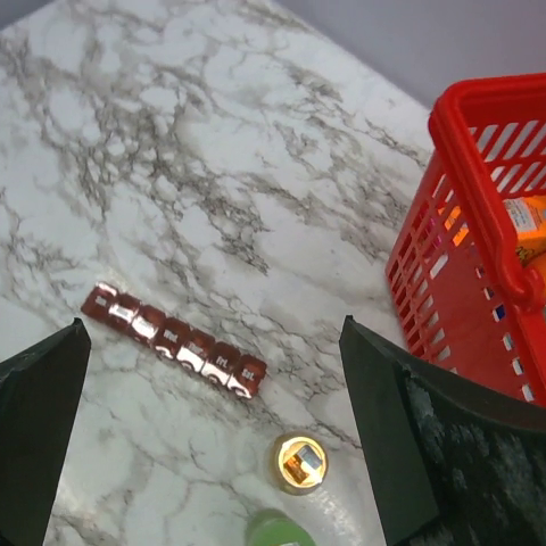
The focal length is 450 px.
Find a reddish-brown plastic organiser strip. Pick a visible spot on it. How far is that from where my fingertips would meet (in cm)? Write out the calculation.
Where the fingertips would meet: at (213, 334), depth ≈ 14.9 cm
Reddish-brown plastic organiser strip: at (207, 357), depth ≈ 44.2 cm
Ahead = object depth - fingertip depth = 44.2 - 14.9 = 29.3 cm
Right of the fingertips ≈ -1.8 cm
Down from the fingertips ≈ 6.2 cm
Distance = sqrt(ahead^2 + right^2 + down^2) = sqrt(29.3^2 + (-1.8)^2 + 6.2^2) = 30.0 cm
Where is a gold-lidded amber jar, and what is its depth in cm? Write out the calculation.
Position in the image: (298, 461)
Opposite edges: (299, 432), (299, 494)
Size in the image = 494 - 432 = 62 px
Physical size ≈ 4.5 cm
Depth = focal length * physical size / size in the image = 450 * 4.5 / 62 = 32.7 cm
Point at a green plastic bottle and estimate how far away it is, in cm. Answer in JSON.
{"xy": [270, 528], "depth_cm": 31.5}
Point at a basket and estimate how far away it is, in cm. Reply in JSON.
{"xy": [507, 135], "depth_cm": 35.6}
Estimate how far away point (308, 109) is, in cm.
59.7
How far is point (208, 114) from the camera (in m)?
0.593
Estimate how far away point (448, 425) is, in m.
0.076
